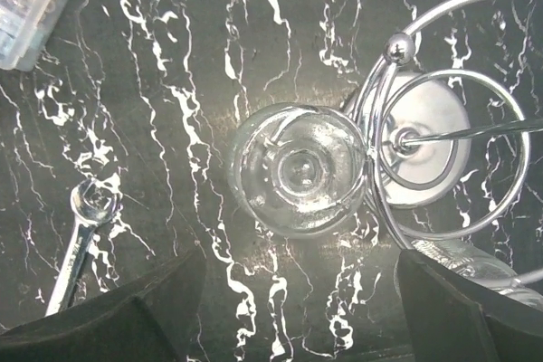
The wrench lies to the gripper's left.
Along the tool axis, the wrench sits beyond the tool tip by 17.8 cm.
